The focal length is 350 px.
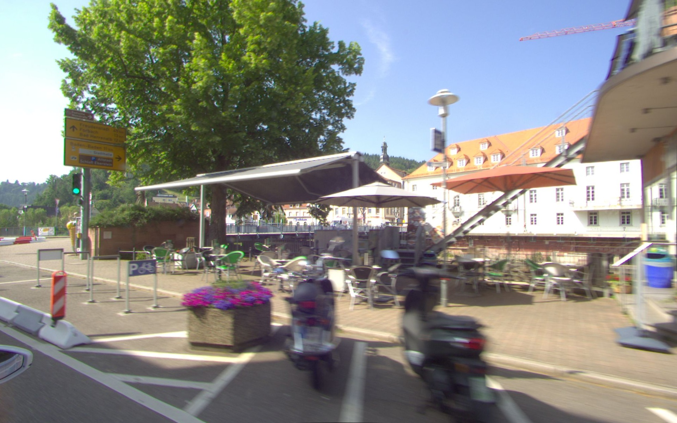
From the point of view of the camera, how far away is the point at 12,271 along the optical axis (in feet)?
34.3

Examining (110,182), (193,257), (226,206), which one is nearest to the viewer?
(193,257)

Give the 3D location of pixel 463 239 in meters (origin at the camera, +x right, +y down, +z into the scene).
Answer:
(4.34, 0.73, 12.03)

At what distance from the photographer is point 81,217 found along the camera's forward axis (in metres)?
15.7

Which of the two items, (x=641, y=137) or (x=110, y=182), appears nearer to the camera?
(x=641, y=137)

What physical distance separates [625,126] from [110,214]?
60.6 ft

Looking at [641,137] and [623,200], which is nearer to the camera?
[641,137]

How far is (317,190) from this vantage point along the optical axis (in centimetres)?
1283

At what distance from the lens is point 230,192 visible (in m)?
16.9

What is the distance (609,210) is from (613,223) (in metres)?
1.71

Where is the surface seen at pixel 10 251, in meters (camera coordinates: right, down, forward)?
(-15.79, 1.54, 16.61)

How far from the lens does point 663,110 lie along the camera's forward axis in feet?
19.3

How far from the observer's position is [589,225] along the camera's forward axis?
160 feet

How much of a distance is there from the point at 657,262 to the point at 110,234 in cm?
1814

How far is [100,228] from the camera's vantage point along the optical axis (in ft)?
48.2

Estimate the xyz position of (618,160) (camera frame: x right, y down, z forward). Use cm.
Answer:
(814, -161, 1009)

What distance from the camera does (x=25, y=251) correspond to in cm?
1642

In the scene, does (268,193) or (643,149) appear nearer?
(643,149)

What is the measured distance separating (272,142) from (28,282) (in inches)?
320

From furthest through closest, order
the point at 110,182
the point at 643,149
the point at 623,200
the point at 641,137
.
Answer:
the point at 623,200 → the point at 110,182 → the point at 643,149 → the point at 641,137

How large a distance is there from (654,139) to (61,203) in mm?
42787

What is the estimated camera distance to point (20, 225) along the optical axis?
110ft

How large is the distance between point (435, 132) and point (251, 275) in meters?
7.28
